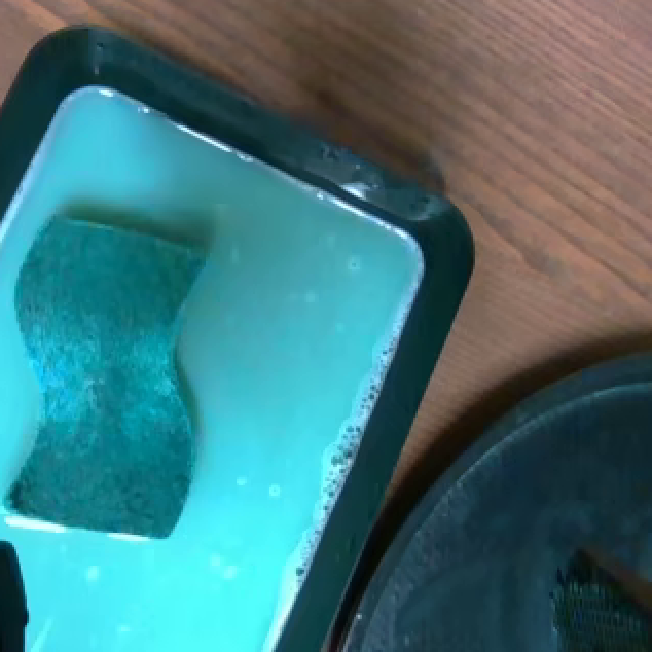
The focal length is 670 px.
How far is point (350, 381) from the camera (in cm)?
29.4
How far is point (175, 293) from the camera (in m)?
0.258
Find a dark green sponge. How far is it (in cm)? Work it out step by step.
Location: (105, 280)
Edges: (96, 529), (111, 227)
Size in the image = √((111 − 96)² + (529 − 227)²) = 302 px
True size ≈ 11.5 cm
Distance from the camera = focal length × true size ÷ size in the image = 670 × 11.5 ÷ 302 = 25.5 cm
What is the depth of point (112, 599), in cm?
27.0
